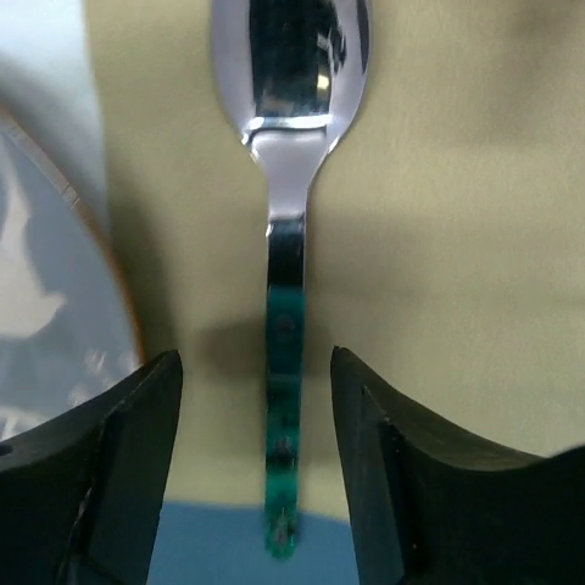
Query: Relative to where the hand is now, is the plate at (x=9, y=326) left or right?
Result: left
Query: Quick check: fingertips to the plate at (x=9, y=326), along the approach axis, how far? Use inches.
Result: around 0.7 inches
